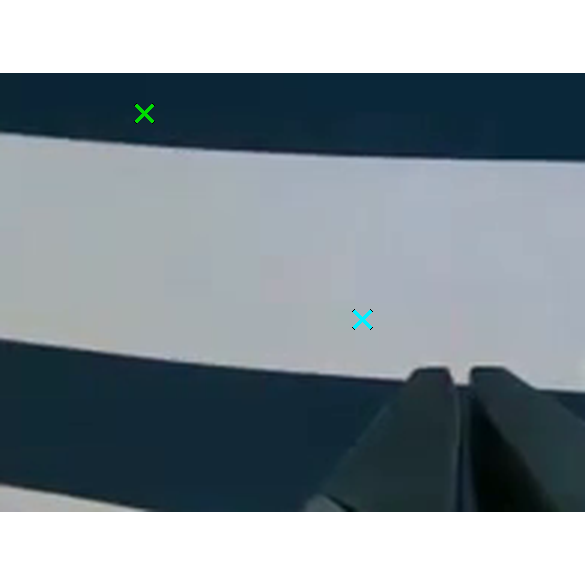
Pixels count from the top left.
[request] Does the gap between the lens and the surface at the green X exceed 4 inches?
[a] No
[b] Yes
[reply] [b] Yes
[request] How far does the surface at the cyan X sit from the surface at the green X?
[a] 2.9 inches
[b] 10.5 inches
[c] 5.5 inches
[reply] [a] 2.9 inches
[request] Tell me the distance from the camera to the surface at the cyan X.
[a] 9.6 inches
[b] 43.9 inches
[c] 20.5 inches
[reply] [a] 9.6 inches
